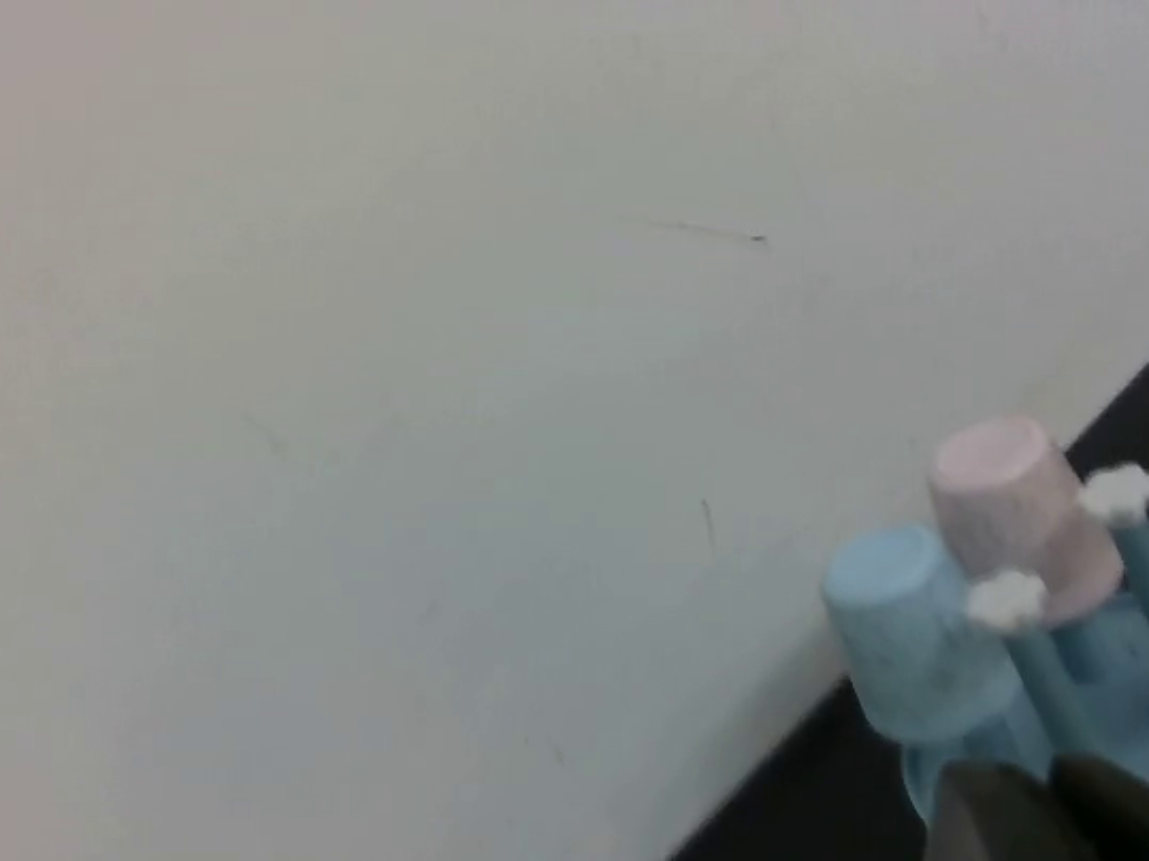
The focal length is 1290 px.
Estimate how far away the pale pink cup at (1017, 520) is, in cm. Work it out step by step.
Actual span: about 9.5 cm
Opposite edges: (966, 429), (1072, 619)
Span in the image = sqrt((1072 - 966)^2 + (619 - 429)^2) = 218 px
Depth = focal length * actual span / span in the image = 1290 * 9.5 / 218 = 56.2 cm
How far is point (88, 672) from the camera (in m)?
0.563
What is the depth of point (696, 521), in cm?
71.4
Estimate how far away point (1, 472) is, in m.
0.528
